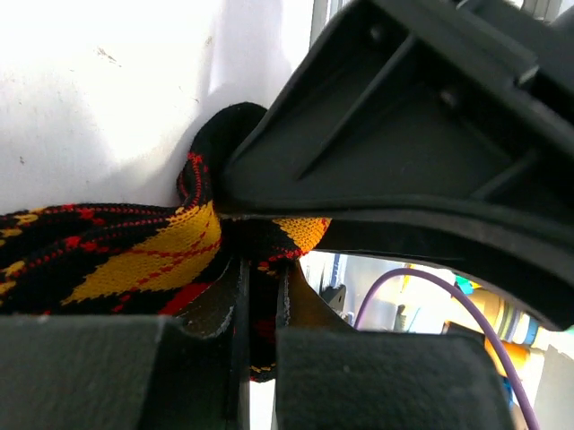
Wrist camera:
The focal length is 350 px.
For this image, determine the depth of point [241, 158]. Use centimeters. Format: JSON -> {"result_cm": 11.6}
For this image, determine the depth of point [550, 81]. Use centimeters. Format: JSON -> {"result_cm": 8.1}
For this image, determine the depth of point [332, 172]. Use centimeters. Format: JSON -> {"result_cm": 9.9}
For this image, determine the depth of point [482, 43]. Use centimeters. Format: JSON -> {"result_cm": 7.5}
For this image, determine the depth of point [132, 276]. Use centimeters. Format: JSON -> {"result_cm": 9.5}
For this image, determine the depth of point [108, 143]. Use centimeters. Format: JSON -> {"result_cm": 9.5}
